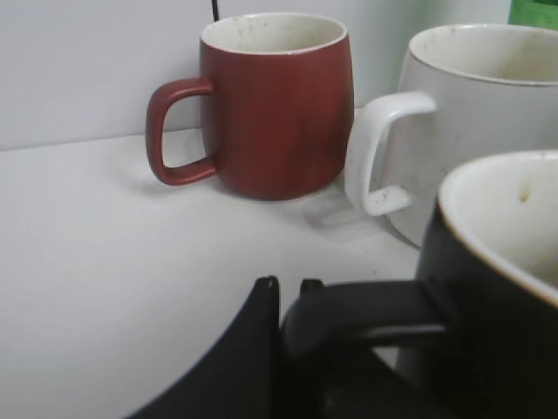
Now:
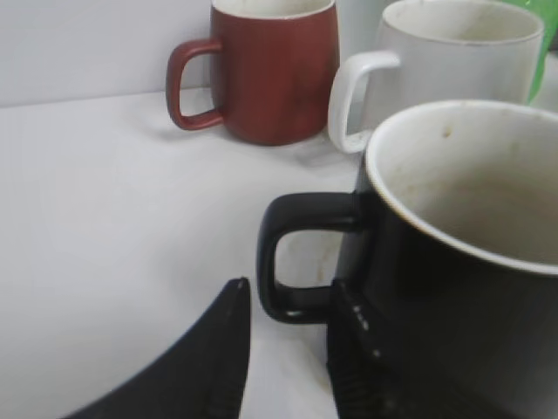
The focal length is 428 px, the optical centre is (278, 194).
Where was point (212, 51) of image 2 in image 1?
[201, 93]
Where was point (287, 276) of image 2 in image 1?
hidden
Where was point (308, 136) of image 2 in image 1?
[317, 189]
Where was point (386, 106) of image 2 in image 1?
[417, 158]
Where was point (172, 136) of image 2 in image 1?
[156, 190]
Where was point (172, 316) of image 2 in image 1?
out of view
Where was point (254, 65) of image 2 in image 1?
[252, 109]
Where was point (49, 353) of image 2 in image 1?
out of view
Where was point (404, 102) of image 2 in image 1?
[441, 155]
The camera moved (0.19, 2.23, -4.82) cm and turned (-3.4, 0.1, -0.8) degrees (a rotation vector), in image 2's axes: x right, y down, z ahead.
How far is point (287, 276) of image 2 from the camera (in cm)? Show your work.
Match in image 1: hidden, so can't triangulate
Depth ≈ 19.8 cm
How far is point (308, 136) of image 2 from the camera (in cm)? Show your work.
Match in image 1: (317, 189)
Lens distortion: small
Corrected for the turn = (317, 189) rotated by (3.4, -0.1, 0.8) degrees = (317, 164)
Shift in y = 164 - 136 = 28 px
Pixels from centre = 164 - 194 = -30 px
Depth = (focal length × move down - pixels from centre × move ahead) / shift = (428 × 2.23 - (-30) × (-4.82)) / 28 = (954.44 - 144.6) / 28 = 809.84 / 28 = 28.9 cm
